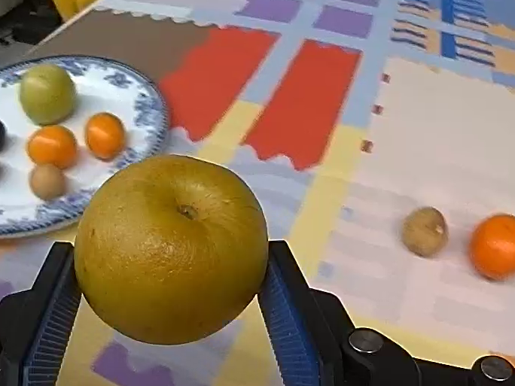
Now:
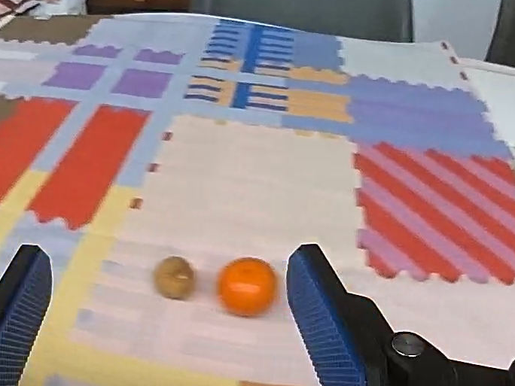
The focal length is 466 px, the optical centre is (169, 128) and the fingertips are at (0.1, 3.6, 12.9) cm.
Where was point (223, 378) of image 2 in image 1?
[475, 348]
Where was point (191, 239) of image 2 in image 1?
[430, 190]
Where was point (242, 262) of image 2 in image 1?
[499, 218]
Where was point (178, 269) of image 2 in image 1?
[435, 221]
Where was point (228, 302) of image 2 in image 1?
[480, 262]
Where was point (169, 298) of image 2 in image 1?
[415, 254]
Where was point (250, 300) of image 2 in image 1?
[506, 261]
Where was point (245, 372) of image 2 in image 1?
[497, 343]
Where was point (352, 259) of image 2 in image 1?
out of view
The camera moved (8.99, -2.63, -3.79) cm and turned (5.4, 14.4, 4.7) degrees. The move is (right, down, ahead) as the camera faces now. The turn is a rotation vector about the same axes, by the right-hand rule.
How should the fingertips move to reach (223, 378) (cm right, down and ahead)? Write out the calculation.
In image 1: (475, 348)
Lens distortion: too large to triangulate
Estimated depth ≈ 25.2 cm
Right of the camera ≈ 3.3 cm
Down from the camera ≈ 15.2 cm
From the fingertips = (right, down, depth) - fingertips = (3.3, 15.2, 25.2) - (0.1, 3.6, 12.9) = (3.2, 11.6, 12.3) cm
Between the fingers? no
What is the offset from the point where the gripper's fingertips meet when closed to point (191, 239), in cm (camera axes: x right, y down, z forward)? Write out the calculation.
In image 1: (430, 190)
Lens distortion: too large to triangulate
Estimated depth ≈ 34.8 cm
Right of the camera ≈ 1.7 cm
Down from the camera ≈ 8.5 cm
From the fingertips = (right, down, depth) - fingertips = (1.7, 8.5, 34.8) - (0.1, 3.6, 12.9) = (1.6, 4.9, 21.9) cm
Between the fingers? no
